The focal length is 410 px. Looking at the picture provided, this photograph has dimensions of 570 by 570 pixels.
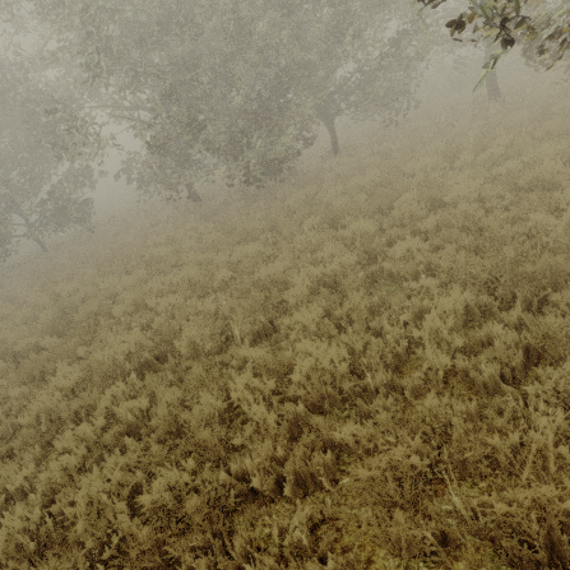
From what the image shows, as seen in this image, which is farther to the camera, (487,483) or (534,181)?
(534,181)

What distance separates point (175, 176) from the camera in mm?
16150

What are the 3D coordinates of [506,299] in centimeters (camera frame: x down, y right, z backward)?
(15, 282, -565)

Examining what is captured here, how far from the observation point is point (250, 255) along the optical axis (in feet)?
30.5

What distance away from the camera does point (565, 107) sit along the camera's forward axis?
12102 mm

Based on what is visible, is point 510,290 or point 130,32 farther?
point 130,32

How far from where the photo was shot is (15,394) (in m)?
6.80

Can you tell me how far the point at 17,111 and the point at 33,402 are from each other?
61.9ft

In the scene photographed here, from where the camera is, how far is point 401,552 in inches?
130

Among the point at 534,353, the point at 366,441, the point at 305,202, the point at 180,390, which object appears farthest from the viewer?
the point at 305,202

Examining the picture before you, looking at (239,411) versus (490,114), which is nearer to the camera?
(239,411)

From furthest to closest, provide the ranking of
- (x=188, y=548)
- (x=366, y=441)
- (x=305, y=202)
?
1. (x=305, y=202)
2. (x=366, y=441)
3. (x=188, y=548)

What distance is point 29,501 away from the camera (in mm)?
4490

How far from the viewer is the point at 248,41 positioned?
540 inches

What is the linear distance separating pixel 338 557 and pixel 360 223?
6.52 meters

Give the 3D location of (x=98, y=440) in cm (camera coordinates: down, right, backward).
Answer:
(197, -239, -513)

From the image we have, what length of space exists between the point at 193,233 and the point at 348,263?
24.9 feet

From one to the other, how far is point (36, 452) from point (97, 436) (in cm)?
111

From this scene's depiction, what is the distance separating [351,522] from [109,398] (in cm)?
356

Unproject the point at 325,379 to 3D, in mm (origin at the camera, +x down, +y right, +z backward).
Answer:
(1056, 437, -4825)

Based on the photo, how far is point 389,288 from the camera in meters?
6.99

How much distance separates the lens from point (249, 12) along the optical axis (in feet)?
42.1

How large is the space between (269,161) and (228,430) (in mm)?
11586
